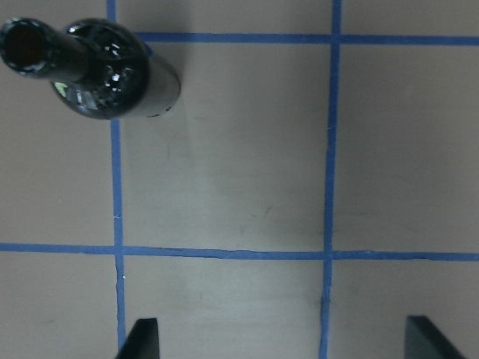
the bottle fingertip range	7.5 inches.
